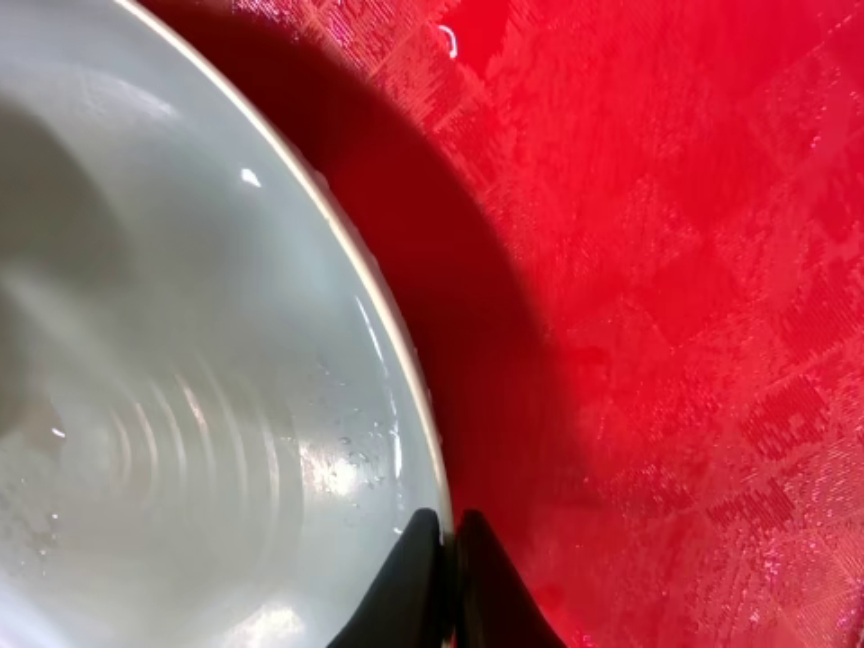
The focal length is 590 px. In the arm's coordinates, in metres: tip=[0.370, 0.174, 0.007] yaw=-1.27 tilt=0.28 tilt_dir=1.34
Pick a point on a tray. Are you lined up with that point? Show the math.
Tray: pixel (742, 269)
Spot straight below the gripper: (465, 491)
Gap right in the picture ≈ 0.041 m
Gap up in the picture ≈ 0.044 m
Picture right, in the arm's axes = (cos(yaw), sin(yaw)) = (cos(-1.27), sin(-1.27)) = (0.296, -0.955)
Picture up, in the arm's axes = (-sin(yaw), cos(yaw)) = (0.955, 0.296)
Move = gap right × picture right + gap up × picture up = 0.041 × (0.296, -0.955) + 0.044 × (0.955, 0.296) = (0.054, -0.026) m
Target = tip + move = (0.370, 0.174) + (0.054, -0.026) = (0.424, 0.148) m
Distance to move = √(0.054² + (-0.026)²) = 0.060 m
Lined up (within 0.02 m)? 0.060 ≥ 0.02, so no
